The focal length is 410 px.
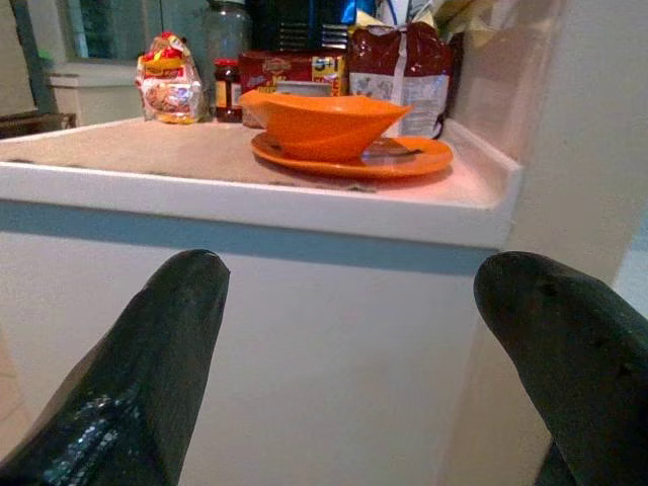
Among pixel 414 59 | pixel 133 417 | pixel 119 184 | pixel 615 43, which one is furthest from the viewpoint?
pixel 414 59

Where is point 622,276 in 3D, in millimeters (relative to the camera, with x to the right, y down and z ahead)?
(288, 37, 393)

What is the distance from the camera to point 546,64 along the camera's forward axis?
0.936 feet

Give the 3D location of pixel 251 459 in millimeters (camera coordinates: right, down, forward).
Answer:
(-88, 270, 498)

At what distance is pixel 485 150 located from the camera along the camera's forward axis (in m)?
0.403

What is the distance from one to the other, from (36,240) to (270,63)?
0.429 metres

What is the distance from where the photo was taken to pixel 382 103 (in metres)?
0.498

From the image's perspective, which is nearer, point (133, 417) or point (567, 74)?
point (133, 417)

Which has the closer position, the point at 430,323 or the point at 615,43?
the point at 615,43

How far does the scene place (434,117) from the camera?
0.628 m

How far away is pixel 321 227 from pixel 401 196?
7.3 cm

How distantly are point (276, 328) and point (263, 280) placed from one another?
0.055 m

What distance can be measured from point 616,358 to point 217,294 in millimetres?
76

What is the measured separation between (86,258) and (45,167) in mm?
99

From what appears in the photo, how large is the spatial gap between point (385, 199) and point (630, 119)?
0.176m

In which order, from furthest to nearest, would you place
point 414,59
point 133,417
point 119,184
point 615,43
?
point 414,59 → point 119,184 → point 615,43 → point 133,417

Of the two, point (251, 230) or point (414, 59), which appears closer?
point (251, 230)

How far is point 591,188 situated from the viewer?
0.300 metres

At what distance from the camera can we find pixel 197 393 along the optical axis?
7.9cm

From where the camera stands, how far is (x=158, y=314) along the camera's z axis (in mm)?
68

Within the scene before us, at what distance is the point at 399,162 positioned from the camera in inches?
16.72

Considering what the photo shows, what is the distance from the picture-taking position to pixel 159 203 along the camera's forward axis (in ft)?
1.221

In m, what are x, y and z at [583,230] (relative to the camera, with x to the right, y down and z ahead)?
(0.200, -0.006, 0.313)
